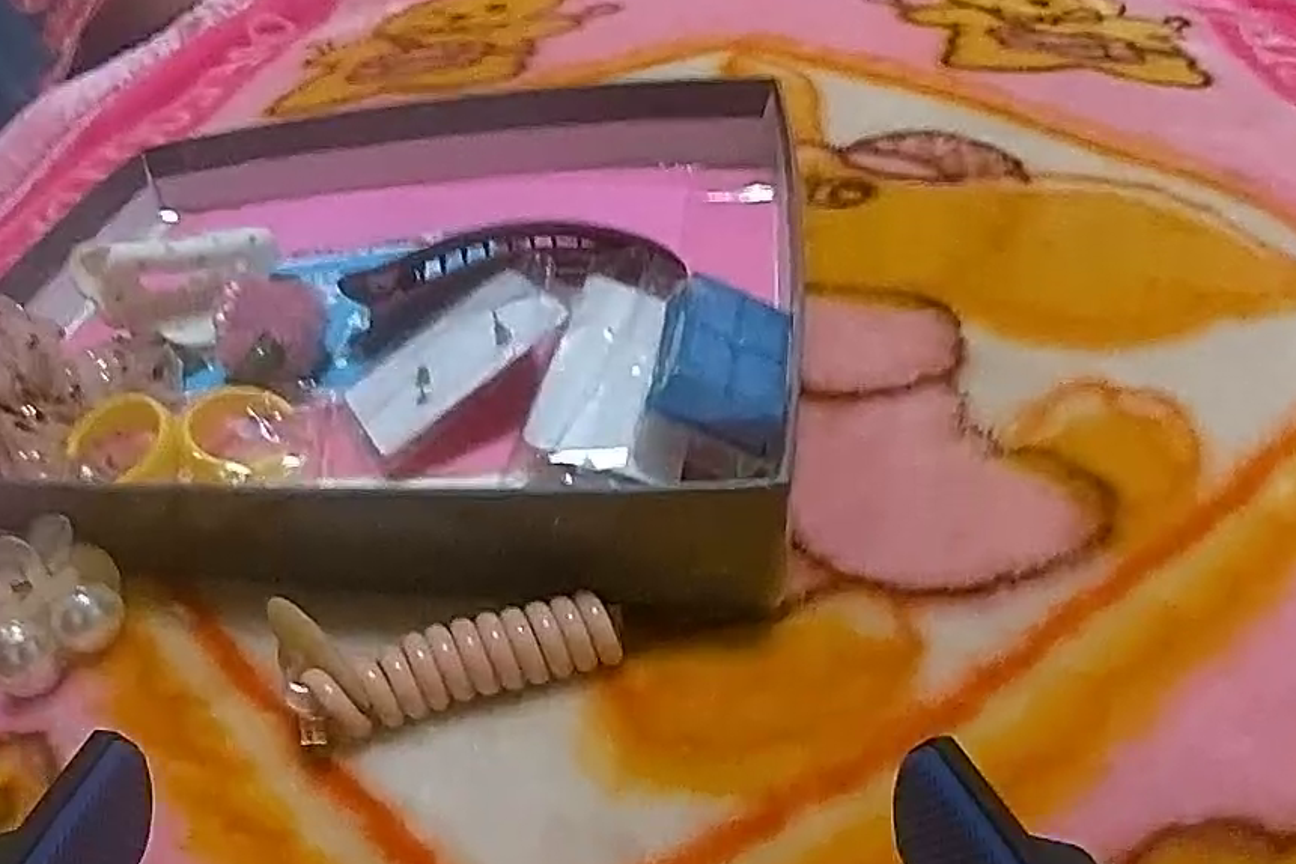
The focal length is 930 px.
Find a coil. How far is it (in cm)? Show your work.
Pixel: (485, 670)
Edge pixels: (281, 674), (603, 669)
Apparent span = sqrt((603 - 281)**2 + (674 - 669)**2) = 322 px
True span ~ 7.1 cm
Distance = focal length * true span / apparent span = 930 * 7.1 / 322 = 20.5 cm
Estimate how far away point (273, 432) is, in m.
0.262
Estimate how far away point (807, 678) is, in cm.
18.8
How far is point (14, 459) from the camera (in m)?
0.260
